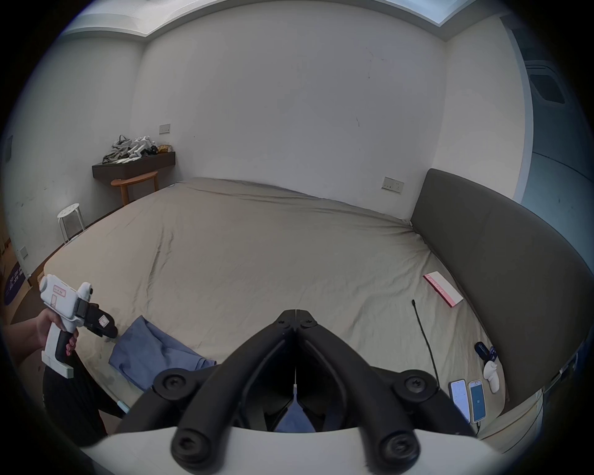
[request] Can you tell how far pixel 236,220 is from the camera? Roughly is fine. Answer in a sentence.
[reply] In camera coordinates, pixel 236,220 has a depth of 0.82 m.
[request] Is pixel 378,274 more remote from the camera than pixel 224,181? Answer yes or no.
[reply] No
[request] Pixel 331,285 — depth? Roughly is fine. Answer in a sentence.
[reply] From where the picture was taken, pixel 331,285 is about 0.55 m away.
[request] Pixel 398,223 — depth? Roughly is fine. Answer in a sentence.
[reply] In camera coordinates, pixel 398,223 has a depth of 1.22 m.
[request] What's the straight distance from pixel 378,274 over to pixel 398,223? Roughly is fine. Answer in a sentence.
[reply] The estimated distance from pixel 398,223 to pixel 378,274 is 0.78 m.
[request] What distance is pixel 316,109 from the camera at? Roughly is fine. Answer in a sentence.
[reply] Judging by eye, pixel 316,109 is 1.05 m from the camera.
